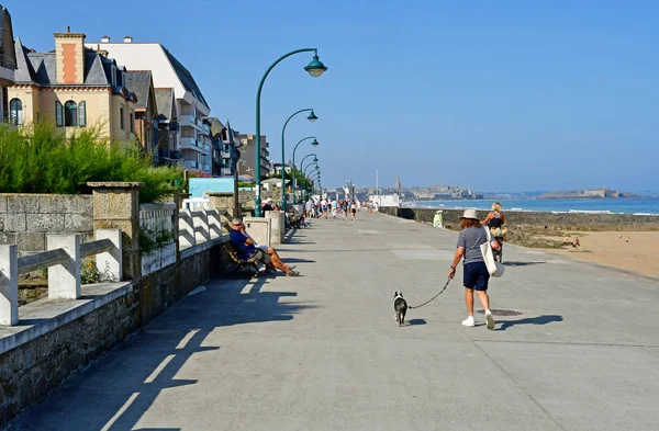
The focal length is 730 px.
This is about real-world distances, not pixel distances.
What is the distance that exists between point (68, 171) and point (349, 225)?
33919mm

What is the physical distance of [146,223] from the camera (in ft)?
29.8

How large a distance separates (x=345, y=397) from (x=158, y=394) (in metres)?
1.50

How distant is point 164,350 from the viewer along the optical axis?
751 centimetres

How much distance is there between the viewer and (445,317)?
32.9ft

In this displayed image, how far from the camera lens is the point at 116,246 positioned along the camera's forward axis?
7.93 m

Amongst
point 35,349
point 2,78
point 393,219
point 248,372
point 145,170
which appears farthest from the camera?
point 393,219

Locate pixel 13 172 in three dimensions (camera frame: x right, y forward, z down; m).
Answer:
(-3.69, 8.54, -0.50)

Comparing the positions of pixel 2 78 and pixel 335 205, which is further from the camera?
pixel 335 205

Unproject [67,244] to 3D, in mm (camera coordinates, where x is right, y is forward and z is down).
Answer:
(-2346, 6551, 256)

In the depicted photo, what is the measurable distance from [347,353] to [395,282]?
6.56 metres

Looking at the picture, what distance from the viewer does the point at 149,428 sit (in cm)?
505

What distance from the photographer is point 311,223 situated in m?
45.1

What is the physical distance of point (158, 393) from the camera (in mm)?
5922

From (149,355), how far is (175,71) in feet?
225

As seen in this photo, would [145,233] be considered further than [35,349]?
Yes

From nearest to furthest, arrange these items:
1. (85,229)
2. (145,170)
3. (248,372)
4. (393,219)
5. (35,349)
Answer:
(35,349), (248,372), (85,229), (145,170), (393,219)

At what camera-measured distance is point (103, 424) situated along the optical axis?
5121mm

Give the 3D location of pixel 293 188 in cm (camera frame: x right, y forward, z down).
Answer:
(-315, 6450, -242)

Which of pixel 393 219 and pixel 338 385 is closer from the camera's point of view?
pixel 338 385

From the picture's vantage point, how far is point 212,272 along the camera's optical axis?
1428 cm

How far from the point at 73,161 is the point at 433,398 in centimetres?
538

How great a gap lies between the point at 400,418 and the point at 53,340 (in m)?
2.79
